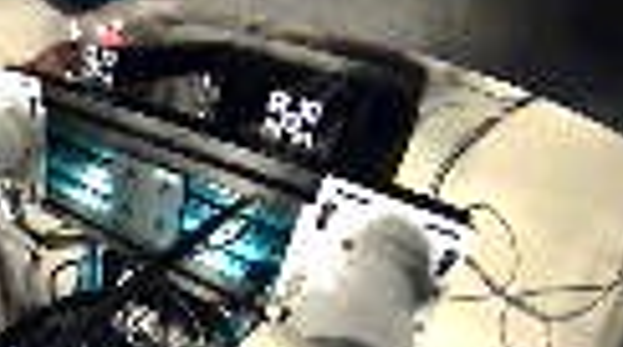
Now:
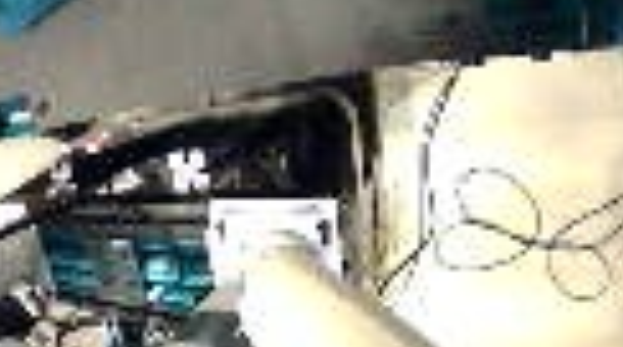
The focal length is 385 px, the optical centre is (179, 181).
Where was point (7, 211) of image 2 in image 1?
[12, 84]
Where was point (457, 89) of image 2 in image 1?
[499, 124]
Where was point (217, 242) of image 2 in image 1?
[311, 224]
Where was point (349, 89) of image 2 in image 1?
[412, 79]
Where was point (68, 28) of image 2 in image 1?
out of view
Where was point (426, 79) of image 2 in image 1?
[476, 101]
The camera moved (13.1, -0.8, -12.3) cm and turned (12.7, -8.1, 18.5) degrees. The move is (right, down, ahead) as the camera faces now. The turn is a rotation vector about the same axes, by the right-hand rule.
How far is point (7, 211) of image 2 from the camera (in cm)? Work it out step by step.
Same point in image 1: (12, 84)
Lens distortion: too large to triangulate
Depth by eye ~ 63.1 cm
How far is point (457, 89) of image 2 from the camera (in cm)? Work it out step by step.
Same point in image 1: (499, 124)
Lens distortion: too large to triangulate
Depth by eye ~ 80.2 cm
